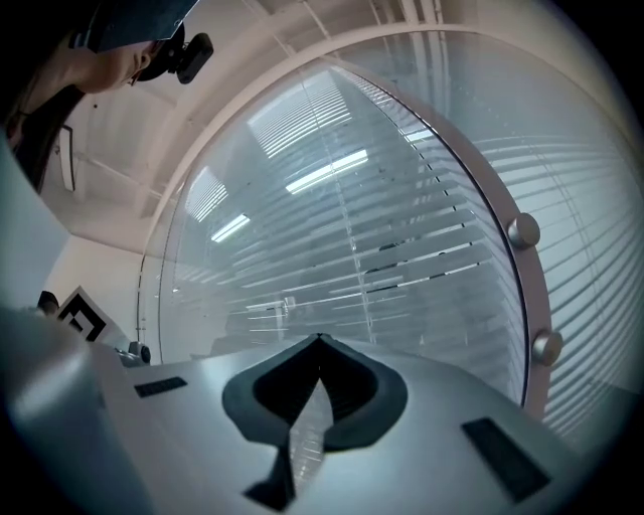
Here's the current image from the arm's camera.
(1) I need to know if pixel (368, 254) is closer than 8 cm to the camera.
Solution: No.
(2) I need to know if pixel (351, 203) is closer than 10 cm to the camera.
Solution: No.
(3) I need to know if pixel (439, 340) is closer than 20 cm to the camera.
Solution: Yes.
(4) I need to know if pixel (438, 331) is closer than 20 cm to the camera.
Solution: Yes.
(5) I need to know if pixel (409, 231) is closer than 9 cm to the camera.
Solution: No.
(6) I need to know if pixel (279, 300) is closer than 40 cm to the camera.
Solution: Yes.
